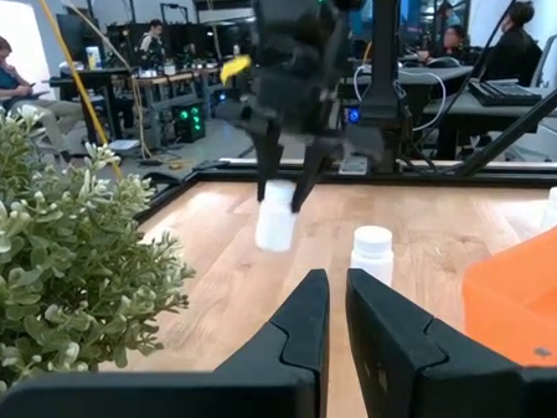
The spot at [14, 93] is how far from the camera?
384.9 centimetres.

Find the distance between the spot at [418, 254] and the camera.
47.9 centimetres.

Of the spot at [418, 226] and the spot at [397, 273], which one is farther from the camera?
The spot at [418, 226].

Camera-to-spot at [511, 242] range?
49.4 centimetres.

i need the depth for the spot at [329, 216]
60.6 centimetres.

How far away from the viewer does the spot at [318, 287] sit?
9.1 centimetres.

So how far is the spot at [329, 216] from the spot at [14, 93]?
426.7 centimetres.

